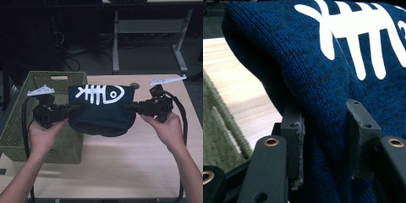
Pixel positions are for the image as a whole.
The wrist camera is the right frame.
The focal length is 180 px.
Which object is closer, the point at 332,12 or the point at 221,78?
the point at 332,12

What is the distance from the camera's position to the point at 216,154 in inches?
10.61

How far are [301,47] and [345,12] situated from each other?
2.02 inches

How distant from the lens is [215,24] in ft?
5.518

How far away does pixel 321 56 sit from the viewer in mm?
86

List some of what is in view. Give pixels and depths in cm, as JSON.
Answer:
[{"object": "garment", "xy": [363, 85], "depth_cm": 11.9}]

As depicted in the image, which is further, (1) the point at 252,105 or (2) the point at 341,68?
(1) the point at 252,105

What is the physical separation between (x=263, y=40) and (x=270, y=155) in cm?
4.7

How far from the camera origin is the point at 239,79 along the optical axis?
390mm

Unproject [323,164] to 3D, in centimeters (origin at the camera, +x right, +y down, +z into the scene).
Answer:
(0.9, 3.0, 8.6)

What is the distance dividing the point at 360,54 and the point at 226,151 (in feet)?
0.679

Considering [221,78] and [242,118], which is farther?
[221,78]

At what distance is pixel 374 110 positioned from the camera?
0.124 m

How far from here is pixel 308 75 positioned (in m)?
0.081

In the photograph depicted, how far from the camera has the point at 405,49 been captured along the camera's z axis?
15.9cm

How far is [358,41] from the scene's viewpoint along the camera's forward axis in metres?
0.119

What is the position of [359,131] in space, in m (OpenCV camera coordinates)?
(0.022, 0.012, 0.073)

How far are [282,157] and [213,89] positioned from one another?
0.574ft
